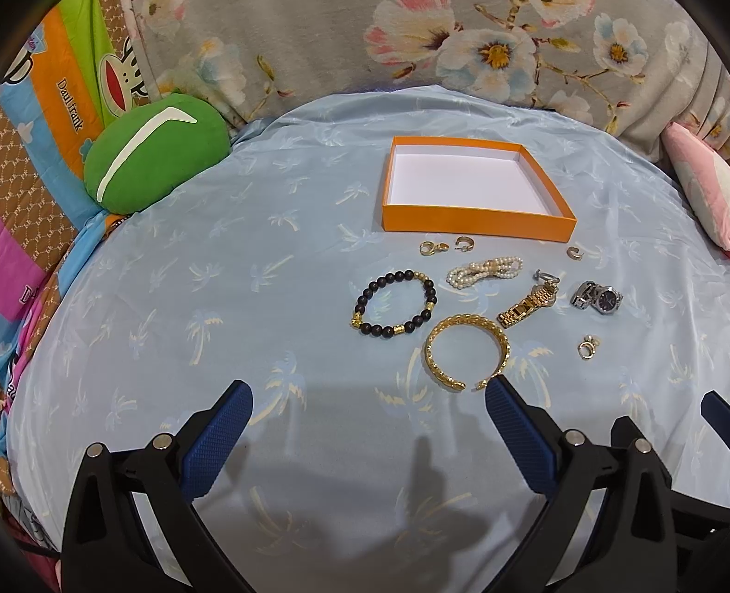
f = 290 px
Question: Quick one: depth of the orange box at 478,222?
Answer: 25.5 centimetres

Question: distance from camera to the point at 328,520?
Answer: 12.4 centimetres

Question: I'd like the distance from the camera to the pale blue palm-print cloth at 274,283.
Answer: 25.0 centimetres

